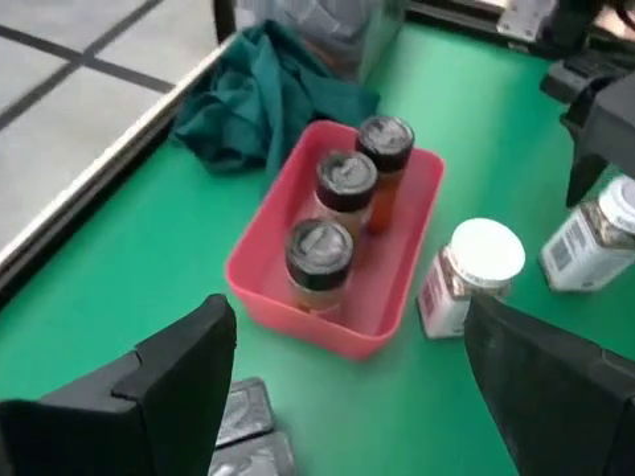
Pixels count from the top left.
**Question:** How far and in which direction is the white-capped jar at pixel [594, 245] from the gripper's fingertips? Give it as x, y, z in cm using camera axes x right, y down, z forward.
**Answer:** (20.3, -1.7, 20.9)

